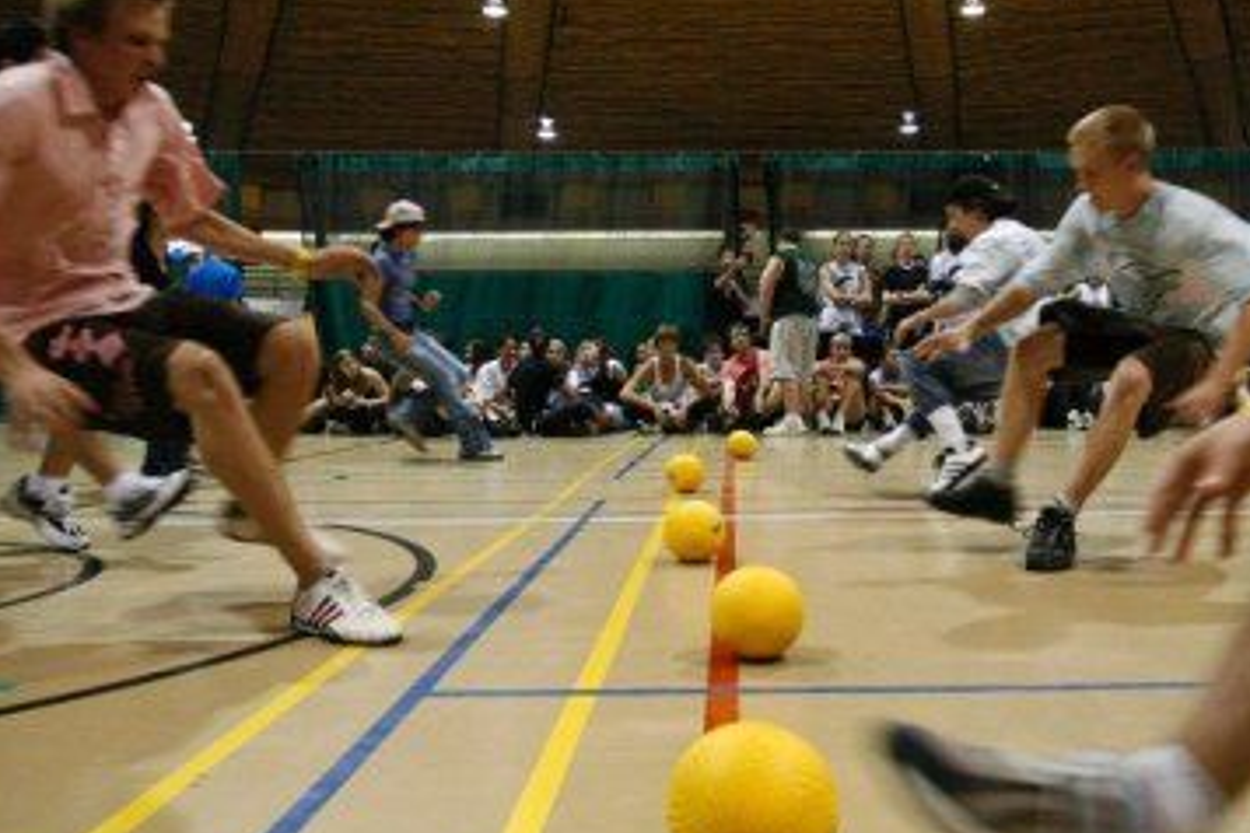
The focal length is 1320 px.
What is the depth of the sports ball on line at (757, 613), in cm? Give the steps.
Edges: (709, 613), (805, 613)
Physical size ≈ 24.3 cm
Size in the image = 805 − 709 = 96 px
Depth = focal length × physical size / size in the image = 1320 × 24.3 / 96 = 334.1 cm
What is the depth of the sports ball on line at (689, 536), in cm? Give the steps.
Edges: (693, 499), (693, 564)
Physical size ≈ 24.5 cm
Size in the image = 564 − 499 = 65 px
Depth = focal length × physical size / size in the image = 1320 × 24.5 / 65 = 497.5 cm
